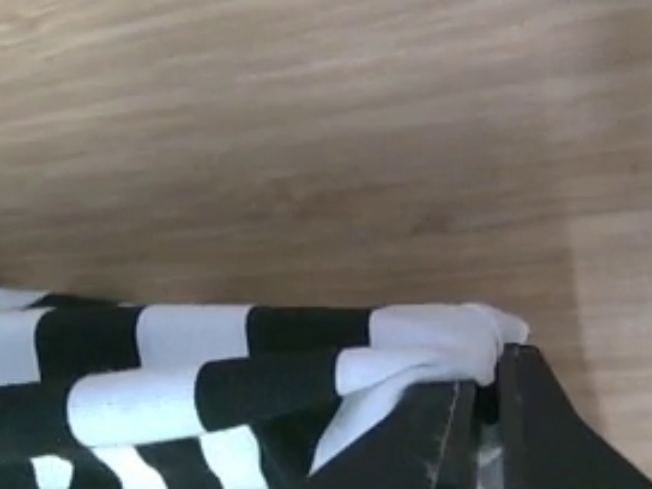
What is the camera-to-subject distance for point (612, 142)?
6.69 inches

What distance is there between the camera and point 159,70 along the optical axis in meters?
0.209

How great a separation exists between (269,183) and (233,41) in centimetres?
3.1

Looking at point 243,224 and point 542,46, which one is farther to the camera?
point 243,224

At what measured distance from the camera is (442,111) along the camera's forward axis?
18.3 cm

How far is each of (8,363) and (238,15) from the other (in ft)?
0.279

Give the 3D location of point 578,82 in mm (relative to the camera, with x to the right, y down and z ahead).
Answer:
(46, -30, 169)

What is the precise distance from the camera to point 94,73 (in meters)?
0.218

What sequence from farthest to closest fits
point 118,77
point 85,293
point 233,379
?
point 85,293
point 118,77
point 233,379

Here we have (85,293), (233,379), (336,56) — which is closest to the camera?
(233,379)

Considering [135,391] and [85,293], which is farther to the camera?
[85,293]

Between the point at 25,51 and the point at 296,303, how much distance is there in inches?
3.22

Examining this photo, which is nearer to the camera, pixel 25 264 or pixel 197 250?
pixel 197 250

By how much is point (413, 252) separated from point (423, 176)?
18mm

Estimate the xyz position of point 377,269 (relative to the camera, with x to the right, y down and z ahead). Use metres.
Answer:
(0.011, 0.005, 0.205)

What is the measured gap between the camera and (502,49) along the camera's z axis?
0.567 feet

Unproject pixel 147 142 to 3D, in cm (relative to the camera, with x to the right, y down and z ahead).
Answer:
(-3.8, -2.3, 21.9)

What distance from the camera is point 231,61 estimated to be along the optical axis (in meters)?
0.201

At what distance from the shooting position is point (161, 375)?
6.93 inches

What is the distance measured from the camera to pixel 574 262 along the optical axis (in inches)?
7.20

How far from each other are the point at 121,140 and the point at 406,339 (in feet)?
0.332

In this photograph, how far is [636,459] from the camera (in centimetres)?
19.4

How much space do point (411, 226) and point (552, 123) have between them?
0.039m
